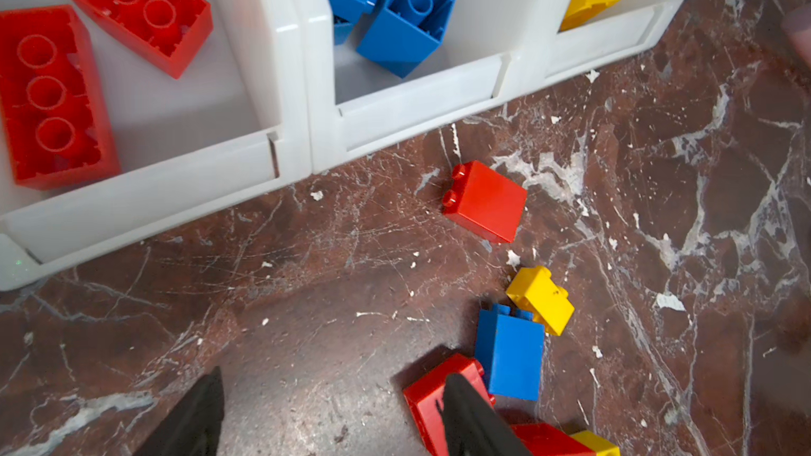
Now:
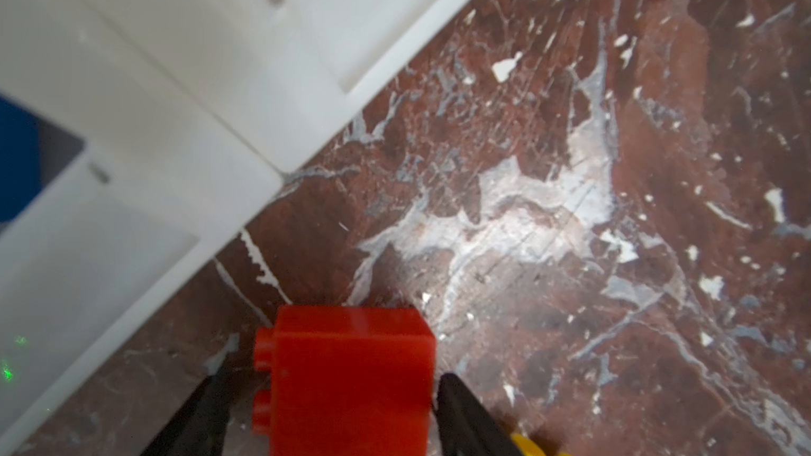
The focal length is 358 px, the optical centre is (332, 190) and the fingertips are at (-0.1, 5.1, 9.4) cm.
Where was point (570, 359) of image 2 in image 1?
[559, 248]
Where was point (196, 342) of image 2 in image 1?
[422, 164]
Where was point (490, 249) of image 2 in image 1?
[538, 184]
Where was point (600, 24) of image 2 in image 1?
[586, 121]
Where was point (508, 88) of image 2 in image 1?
[555, 127]
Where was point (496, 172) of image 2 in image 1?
[546, 155]
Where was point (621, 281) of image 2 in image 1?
[581, 223]
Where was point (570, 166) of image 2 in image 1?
[570, 166]
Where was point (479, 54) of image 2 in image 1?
[547, 110]
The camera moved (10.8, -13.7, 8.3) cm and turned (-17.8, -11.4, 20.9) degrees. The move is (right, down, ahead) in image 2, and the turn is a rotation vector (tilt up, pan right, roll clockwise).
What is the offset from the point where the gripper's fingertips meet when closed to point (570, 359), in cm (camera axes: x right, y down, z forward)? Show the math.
In image 1: (559, 248)
Lens distortion: small
Without the rotation = (559, 248) rotated by (17.8, 11.4, -20.9) degrees = (671, 20)
Shift in y = 20 - 359 = -339 px
Pixels from centre = 20 - 190 = -170 px
Depth = (focal length · move down - pixels from centre · move ahead) / shift = (358 · (-13.7) - (-170) · 8.3) / (-339) = (-4904.6 - (-1411)) / (-339) = -3493.6 / (-339) = 10.3 cm
Right of the camera ≈ 6.9 cm
Down from the camera ≈ 4.6 cm
From the fingertips = (right, down, depth) - fingertips = (6.9, 4.6, 10.3) - (-0.1, 5.1, 9.4) = (7.0, -0.5, 0.9) cm
Between the fingers? no
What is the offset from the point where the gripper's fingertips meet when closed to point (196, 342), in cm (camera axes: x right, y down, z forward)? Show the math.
In image 1: (422, 164)
Lens distortion: small
Without the rotation = (422, 164) rotated by (17.8, 11.4, -20.9) degrees = (474, -10)
Shift in y = -10 - 342 = -352 px
Pixels from centre = -10 - 190 = -200 px
Depth = (focal length · move down - pixels from centre · move ahead) / shift = (358 · (-13.7) - (-200) · 8.3) / (-352) = (-4904.6 - (-1660)) / (-352) = -3244.6 / (-352) = 9.2 cm
Right of the camera ≈ -3.5 cm
Down from the camera ≈ 3.6 cm
From the fingertips = (right, down, depth) - fingertips = (-3.5, 3.6, 9.2) - (-0.1, 5.1, 9.4) = (-3.4, -1.5, -0.2) cm
Between the fingers? maybe
